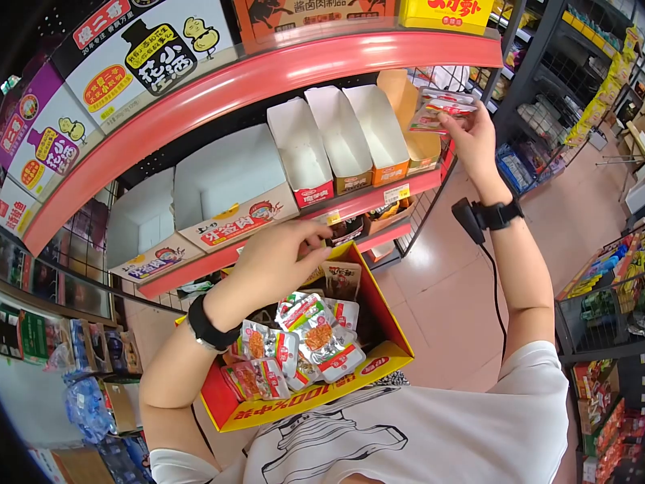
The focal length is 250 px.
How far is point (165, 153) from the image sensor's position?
1.654 feet

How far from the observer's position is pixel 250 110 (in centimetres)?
51.1

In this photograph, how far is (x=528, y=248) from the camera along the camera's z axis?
240 millimetres

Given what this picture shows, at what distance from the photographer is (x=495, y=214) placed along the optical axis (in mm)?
263

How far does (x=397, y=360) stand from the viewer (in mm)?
323

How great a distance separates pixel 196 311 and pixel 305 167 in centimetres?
36.9

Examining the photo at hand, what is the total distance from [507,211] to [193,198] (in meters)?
0.55

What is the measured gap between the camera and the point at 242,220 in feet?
1.32

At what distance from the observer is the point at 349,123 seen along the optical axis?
1.585ft

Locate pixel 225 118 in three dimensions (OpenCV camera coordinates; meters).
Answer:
(-0.237, -0.293, 0.510)

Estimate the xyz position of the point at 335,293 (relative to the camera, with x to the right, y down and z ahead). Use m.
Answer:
(0.023, 0.090, 0.424)

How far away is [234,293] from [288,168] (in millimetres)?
344

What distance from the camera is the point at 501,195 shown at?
0.25 meters

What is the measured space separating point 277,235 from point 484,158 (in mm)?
269

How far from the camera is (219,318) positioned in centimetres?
21.8

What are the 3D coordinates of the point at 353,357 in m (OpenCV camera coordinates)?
(0.045, 0.182, 0.358)

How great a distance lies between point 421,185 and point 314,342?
0.38m
